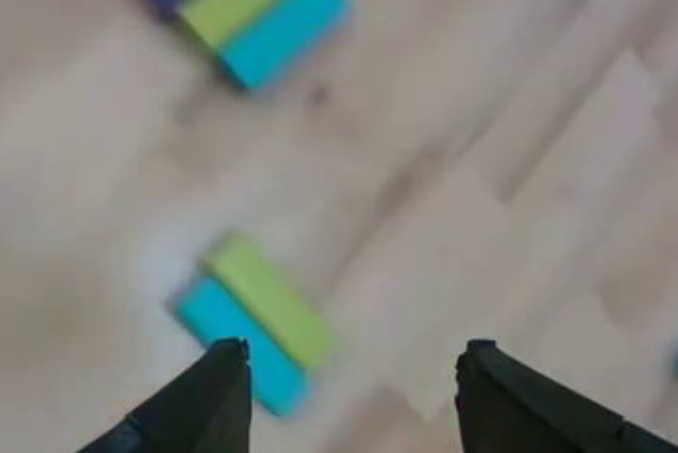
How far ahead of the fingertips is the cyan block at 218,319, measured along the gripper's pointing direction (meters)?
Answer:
Approximately 0.172 meters
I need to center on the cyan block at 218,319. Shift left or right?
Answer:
Left
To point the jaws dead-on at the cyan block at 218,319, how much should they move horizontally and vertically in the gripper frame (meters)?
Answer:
0.048 meters left / 0.073 meters down
